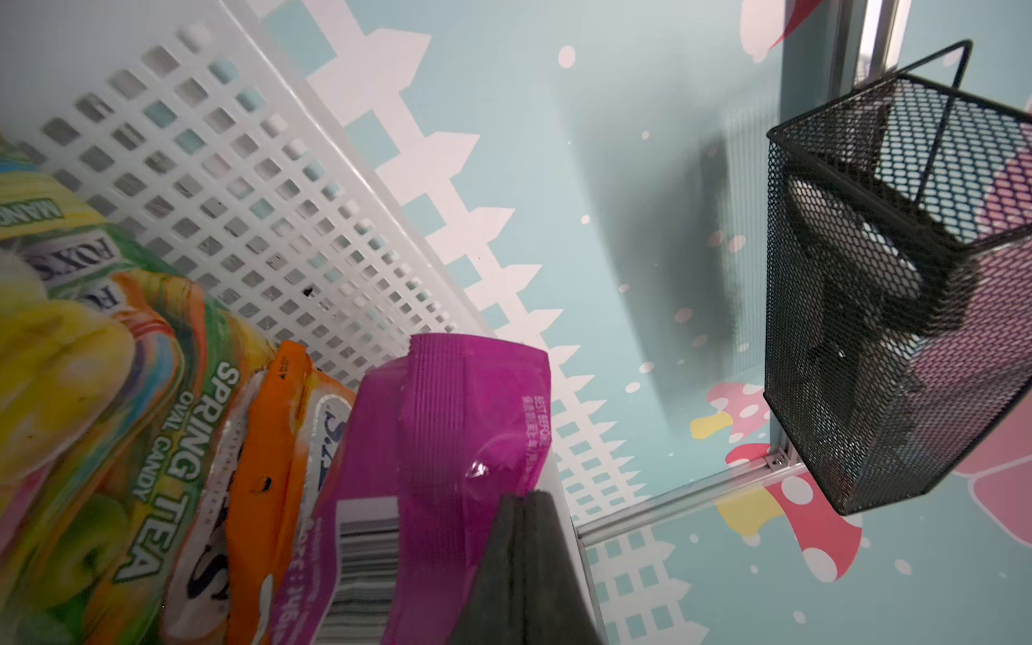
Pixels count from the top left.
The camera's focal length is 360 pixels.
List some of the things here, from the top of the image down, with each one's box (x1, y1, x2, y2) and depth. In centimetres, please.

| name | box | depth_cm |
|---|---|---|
| white plastic basket | [0, 0, 491, 388] | 13.6 |
| orange candy bag | [226, 341, 354, 645] | 16.7 |

